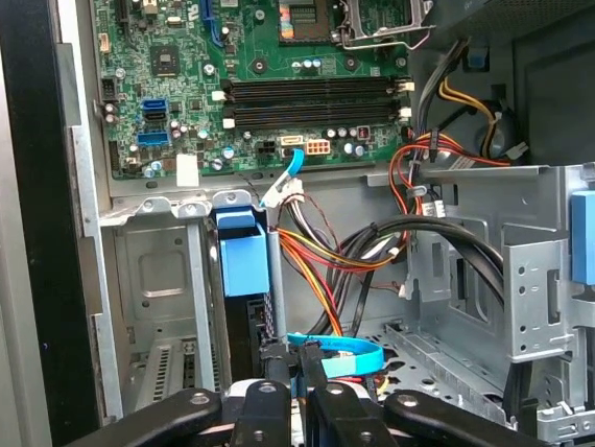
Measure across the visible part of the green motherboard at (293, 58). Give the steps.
Real span: about 24.6 cm
Opposite edges: (100, 67), (405, 54)
Span in the image = sqrt((405 - 100)^2 + (67 - 54)^2) = 305 px
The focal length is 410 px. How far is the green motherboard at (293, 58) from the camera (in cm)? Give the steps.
Distance from the camera = focal length * real span / span in the image = 410 * 24.6 / 305 = 33.1 cm
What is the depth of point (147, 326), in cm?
34.1
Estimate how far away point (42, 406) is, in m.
0.336
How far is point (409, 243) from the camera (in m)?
0.311
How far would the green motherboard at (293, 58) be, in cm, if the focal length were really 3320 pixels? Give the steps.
Distance from the camera = focal length * real span / span in the image = 3320 * 24.6 / 305 = 267.8 cm
